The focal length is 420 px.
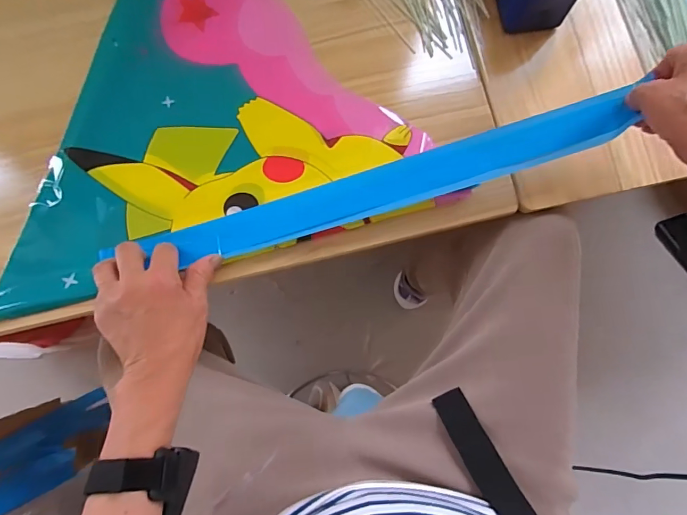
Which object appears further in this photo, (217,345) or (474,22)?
(217,345)

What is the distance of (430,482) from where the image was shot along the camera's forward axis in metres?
0.39

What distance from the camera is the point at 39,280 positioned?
16.97 inches

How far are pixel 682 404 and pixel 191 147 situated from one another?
38.52 inches

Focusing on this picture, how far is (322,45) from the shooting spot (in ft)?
1.59

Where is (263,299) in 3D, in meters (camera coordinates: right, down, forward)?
(-0.182, 0.096, 0.951)

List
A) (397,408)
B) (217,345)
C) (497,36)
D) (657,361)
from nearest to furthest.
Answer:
1. (397,408)
2. (497,36)
3. (217,345)
4. (657,361)

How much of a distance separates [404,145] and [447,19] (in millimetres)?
169

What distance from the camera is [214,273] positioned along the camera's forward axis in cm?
42.4

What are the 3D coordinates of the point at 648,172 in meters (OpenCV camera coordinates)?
(0.346, -0.096, 0.475)

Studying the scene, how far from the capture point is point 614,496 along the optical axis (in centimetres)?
97.0

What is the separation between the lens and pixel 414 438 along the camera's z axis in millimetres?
421

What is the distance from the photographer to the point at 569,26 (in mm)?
498

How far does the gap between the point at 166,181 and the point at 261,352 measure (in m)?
0.57

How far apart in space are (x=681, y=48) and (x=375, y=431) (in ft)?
1.46

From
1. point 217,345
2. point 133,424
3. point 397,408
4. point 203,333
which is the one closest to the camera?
point 133,424

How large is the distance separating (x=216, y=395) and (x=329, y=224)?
0.22 metres

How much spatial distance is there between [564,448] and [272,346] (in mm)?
653

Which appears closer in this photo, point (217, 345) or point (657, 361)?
point (217, 345)

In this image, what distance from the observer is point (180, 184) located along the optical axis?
0.45 metres

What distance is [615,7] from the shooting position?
0.51 m

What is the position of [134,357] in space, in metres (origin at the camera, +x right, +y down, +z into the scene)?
(-0.176, 0.085, 0.354)

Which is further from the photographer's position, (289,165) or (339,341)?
(339,341)
